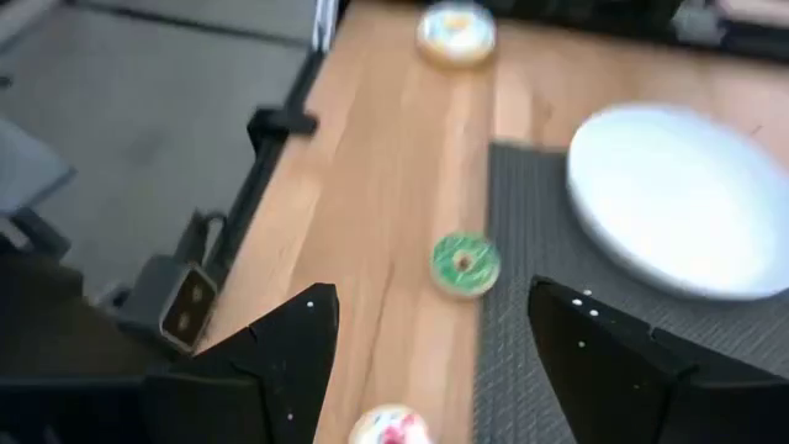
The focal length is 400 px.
Prompt: Could you work out how far sideways the hand must move to line up with the mint donut at column 464, row 259?
A. left 37mm B. right 37mm
Response: B

Prompt: How much further along its pointing direction must the tool tip go to reach the level of the mint donut at column 464, row 259?
A. 451mm B. 270mm C. 161mm
Response: C

